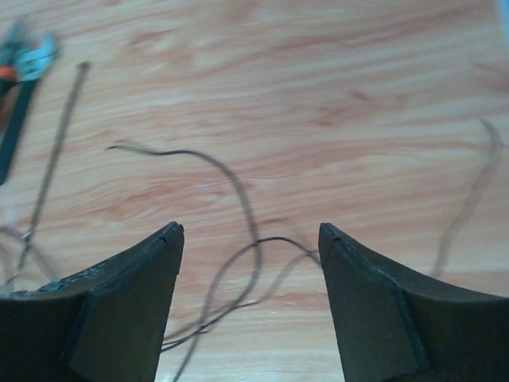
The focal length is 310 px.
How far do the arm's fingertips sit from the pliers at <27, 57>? 38cm
